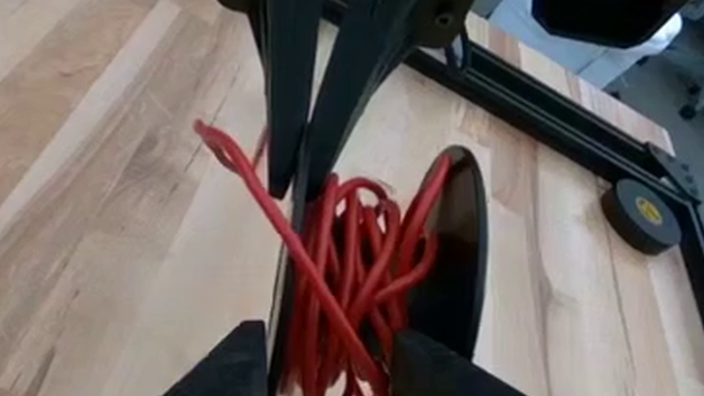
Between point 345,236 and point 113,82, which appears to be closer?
point 345,236

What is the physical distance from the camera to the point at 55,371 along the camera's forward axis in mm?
266

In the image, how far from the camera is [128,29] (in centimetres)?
43.7

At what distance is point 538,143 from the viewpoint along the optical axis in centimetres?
63.8

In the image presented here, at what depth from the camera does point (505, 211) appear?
536 millimetres

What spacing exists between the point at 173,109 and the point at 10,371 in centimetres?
20.9

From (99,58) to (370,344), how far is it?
35.5 cm

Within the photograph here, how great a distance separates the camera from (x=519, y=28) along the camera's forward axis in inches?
67.28

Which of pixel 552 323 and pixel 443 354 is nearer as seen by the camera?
pixel 443 354

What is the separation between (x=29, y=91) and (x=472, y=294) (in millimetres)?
335

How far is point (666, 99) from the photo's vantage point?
130.35 inches

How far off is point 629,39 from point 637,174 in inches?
19.57

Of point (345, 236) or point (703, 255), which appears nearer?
point (345, 236)

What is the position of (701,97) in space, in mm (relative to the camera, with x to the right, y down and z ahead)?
(1715, -490, 3385)

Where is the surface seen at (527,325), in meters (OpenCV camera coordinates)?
(0.122, 0.091, 0.458)

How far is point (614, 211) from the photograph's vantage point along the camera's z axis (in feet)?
2.006

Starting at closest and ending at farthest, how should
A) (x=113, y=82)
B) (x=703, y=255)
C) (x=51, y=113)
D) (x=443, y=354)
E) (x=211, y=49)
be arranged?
(x=443, y=354) → (x=51, y=113) → (x=113, y=82) → (x=211, y=49) → (x=703, y=255)

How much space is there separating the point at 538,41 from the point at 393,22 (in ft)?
5.436

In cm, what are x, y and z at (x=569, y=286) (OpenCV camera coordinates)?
(16.9, 7.1, 51.5)

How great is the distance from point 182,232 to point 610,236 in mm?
410

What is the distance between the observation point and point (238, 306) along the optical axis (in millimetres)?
341

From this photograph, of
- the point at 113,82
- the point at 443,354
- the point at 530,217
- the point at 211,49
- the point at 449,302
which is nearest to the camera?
the point at 443,354

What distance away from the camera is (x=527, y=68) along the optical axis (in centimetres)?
72.1
